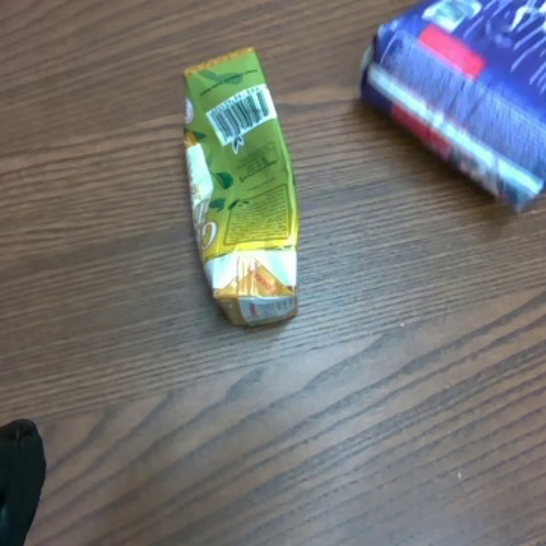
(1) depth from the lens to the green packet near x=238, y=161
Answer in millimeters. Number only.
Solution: 239
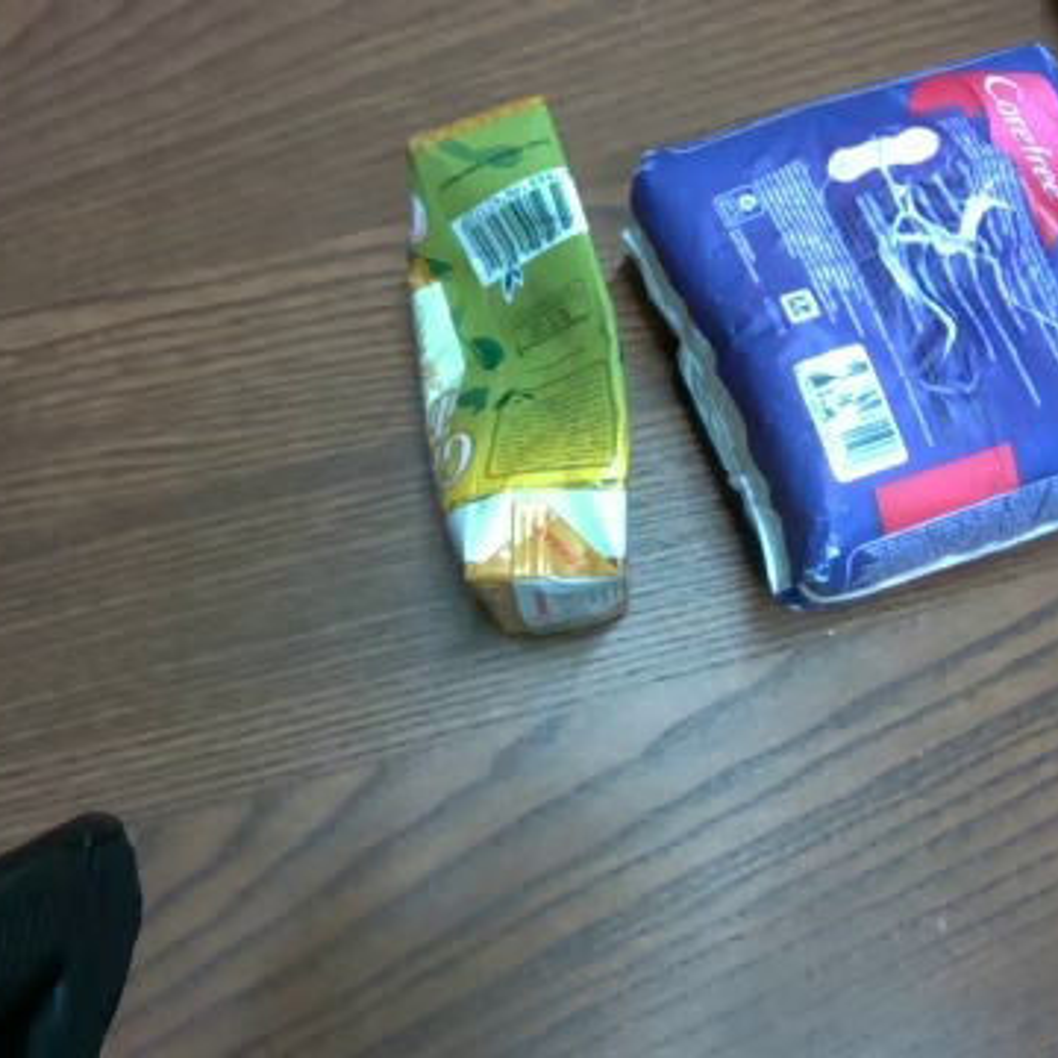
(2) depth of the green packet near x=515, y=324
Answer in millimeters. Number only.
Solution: 240
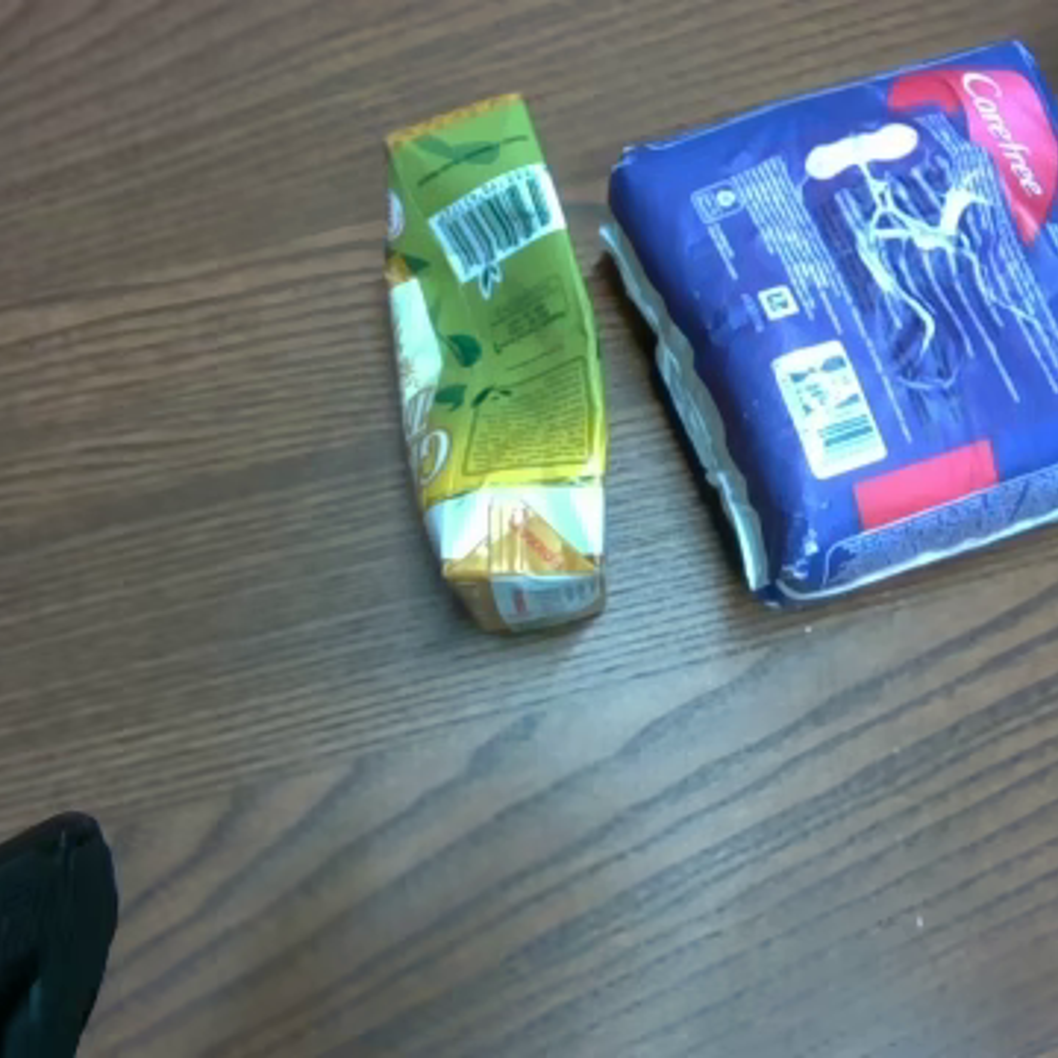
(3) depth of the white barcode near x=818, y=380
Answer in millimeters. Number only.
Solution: 236
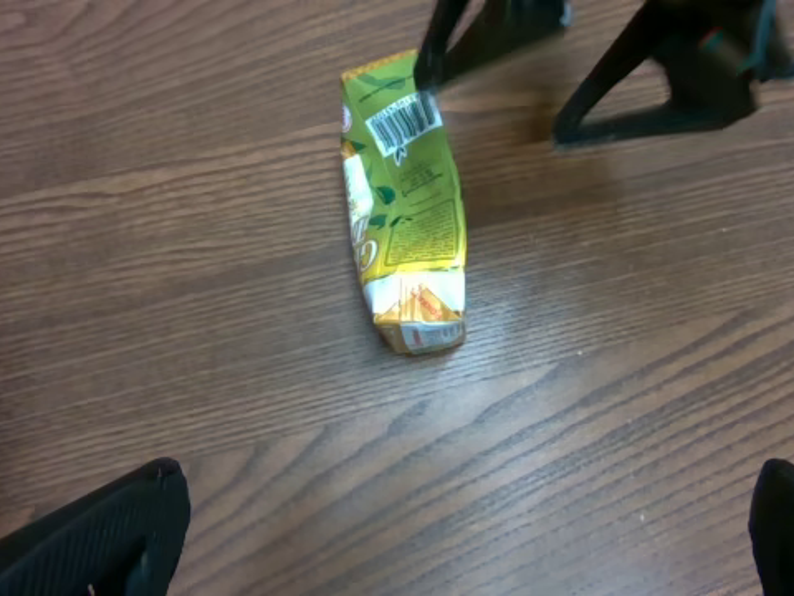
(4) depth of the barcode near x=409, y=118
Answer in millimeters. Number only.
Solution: 239
